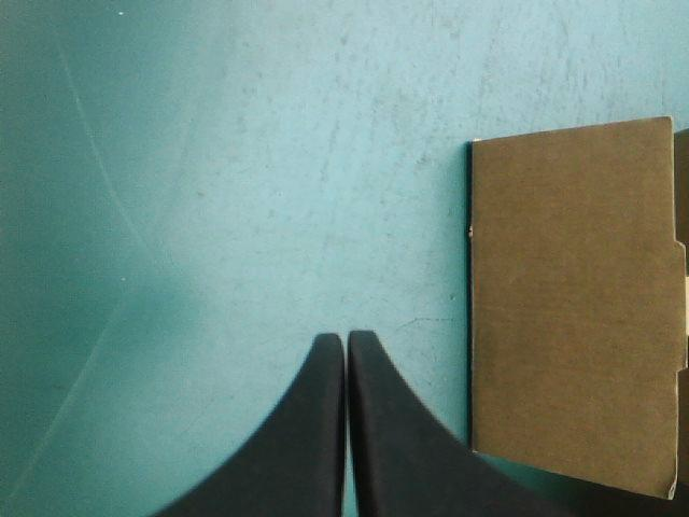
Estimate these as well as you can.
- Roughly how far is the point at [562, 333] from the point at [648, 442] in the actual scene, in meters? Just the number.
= 0.057
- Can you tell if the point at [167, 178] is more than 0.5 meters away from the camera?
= no
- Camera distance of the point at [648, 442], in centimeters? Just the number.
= 23.7
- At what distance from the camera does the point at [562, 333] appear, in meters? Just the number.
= 0.266
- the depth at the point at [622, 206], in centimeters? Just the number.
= 24.7
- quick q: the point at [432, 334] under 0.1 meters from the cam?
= no
